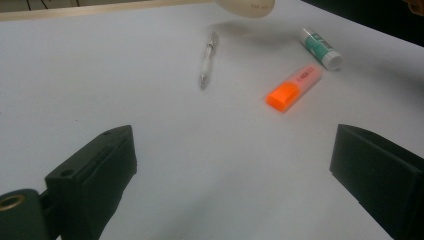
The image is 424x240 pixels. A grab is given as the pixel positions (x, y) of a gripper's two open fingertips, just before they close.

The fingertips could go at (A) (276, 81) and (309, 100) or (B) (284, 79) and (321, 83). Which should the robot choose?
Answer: A

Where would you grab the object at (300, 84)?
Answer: [[280, 78], [314, 96]]

